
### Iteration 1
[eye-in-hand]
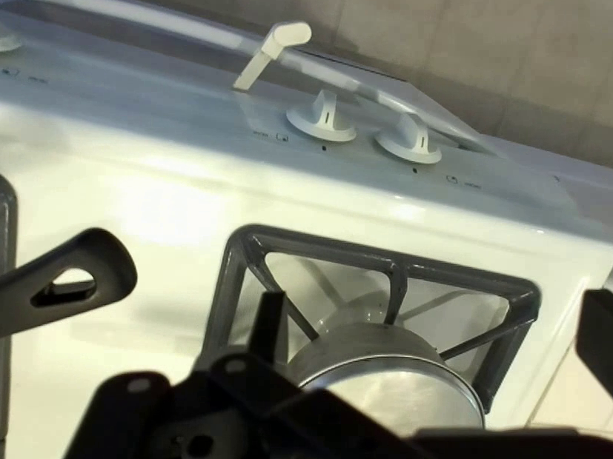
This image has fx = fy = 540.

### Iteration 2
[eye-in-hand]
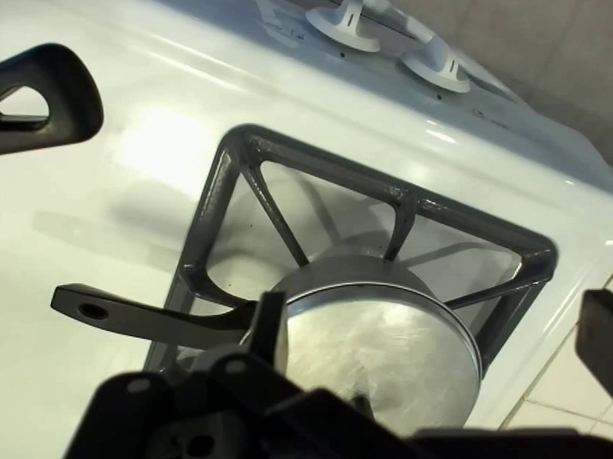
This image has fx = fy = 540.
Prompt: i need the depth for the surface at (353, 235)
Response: About 16.1 inches

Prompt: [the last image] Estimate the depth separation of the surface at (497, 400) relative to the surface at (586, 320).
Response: About 12.3 inches

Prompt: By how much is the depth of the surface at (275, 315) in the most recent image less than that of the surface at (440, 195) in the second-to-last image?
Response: 10.5 inches

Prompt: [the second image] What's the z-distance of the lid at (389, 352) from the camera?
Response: About 12.4 inches

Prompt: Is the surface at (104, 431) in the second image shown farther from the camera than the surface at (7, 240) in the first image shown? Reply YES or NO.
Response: NO

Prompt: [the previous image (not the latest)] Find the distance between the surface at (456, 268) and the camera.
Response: About 16.6 inches

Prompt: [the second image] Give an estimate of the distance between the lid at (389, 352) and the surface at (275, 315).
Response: About 7.5 inches

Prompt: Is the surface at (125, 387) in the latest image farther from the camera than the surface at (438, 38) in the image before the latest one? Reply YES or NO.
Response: NO

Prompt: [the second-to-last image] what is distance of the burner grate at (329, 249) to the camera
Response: About 15.9 inches

